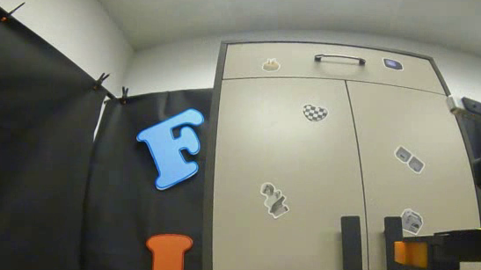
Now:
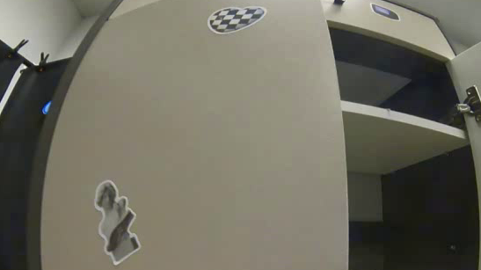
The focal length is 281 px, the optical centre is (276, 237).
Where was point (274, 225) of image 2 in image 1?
[348, 203]
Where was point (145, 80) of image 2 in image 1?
[275, 132]
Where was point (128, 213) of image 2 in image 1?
[282, 196]
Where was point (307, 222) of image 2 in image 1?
[363, 201]
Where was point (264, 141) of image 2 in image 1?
[340, 164]
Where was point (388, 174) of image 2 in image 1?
hidden
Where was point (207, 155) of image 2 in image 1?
[315, 171]
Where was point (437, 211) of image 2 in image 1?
hidden
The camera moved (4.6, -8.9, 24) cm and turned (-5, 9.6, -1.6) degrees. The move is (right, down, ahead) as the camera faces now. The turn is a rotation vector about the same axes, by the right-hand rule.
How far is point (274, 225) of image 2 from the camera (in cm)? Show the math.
Match in image 1: (348, 203)
Lens distortion: too large to triangulate
Depth ≈ 21.2 cm
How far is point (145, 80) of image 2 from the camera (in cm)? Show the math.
Match in image 1: (275, 132)
Lens distortion: too large to triangulate
Depth ≈ 19.3 cm
